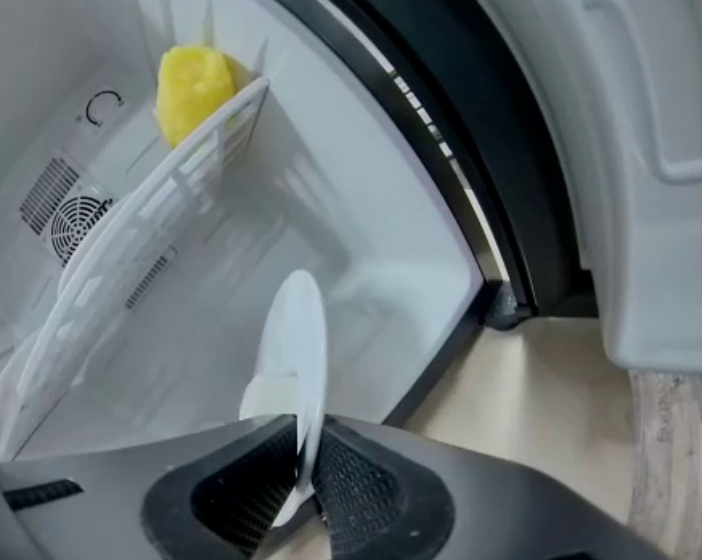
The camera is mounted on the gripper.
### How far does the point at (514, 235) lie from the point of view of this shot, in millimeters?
Maybe 108 millimeters.

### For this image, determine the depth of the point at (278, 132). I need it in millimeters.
I'd say 146 millimeters.

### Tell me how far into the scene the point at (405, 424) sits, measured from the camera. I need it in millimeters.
Around 164 millimeters.

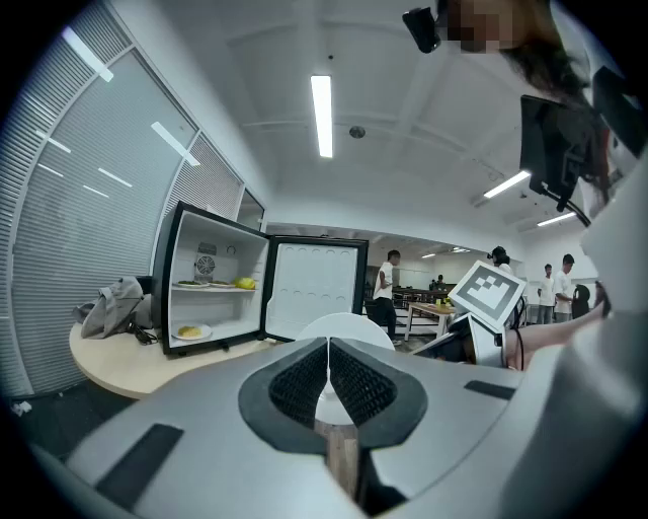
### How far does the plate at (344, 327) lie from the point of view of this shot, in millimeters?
Maybe 225 millimeters.

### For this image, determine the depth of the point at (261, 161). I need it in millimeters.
I'd say 2492 millimeters.

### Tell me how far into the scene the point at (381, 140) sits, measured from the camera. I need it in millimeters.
Around 2313 millimeters.

